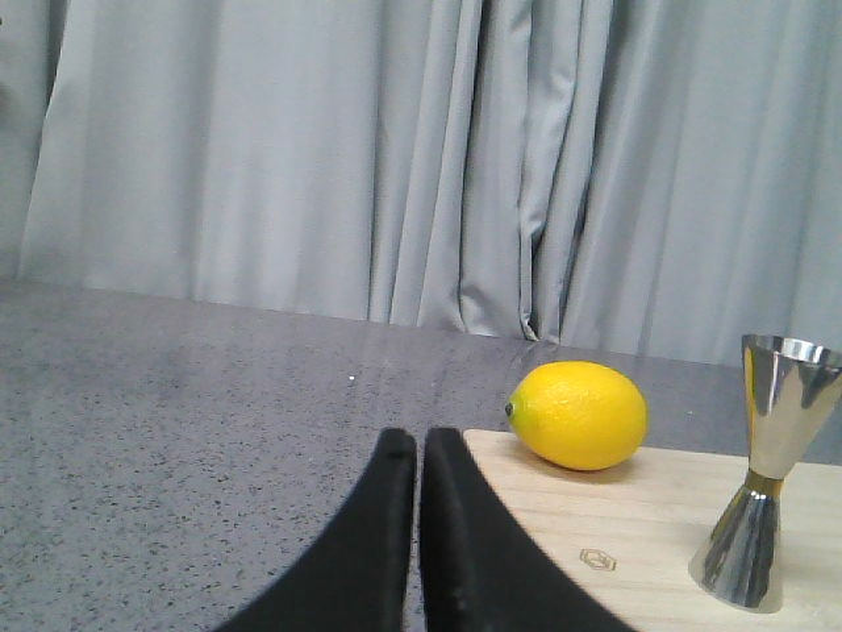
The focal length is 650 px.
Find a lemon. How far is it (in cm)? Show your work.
Location: (576, 414)
Opposite edges: (508, 415), (646, 415)
Apparent span = 646 - 508 = 138 px
True span ≈ 8.3 cm
Distance from the camera = focal length × true span / apparent span = 650 × 8.3 / 138 = 39.1 cm
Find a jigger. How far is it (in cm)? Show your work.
Location: (793, 375)
Opposite edges: (736, 604), (798, 340)
Apparent span = √((798 - 736)² + (604 - 340)²) = 271 px
True span ≈ 12.4 cm
Distance from the camera = focal length × true span / apparent span = 650 × 12.4 / 271 = 29.7 cm
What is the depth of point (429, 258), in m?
0.74
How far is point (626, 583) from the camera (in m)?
0.30
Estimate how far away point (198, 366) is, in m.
0.53
